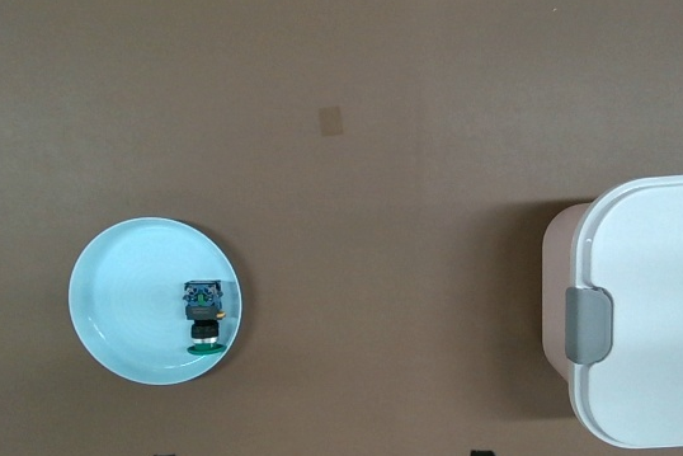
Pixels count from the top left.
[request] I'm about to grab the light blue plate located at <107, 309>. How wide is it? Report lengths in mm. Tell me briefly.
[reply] Around 185 millimetres, I'd say.
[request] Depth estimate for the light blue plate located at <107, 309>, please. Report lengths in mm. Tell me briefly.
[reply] 541 millimetres or so.
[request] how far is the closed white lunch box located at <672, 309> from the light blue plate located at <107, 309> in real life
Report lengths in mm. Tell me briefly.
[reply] approx 556 millimetres
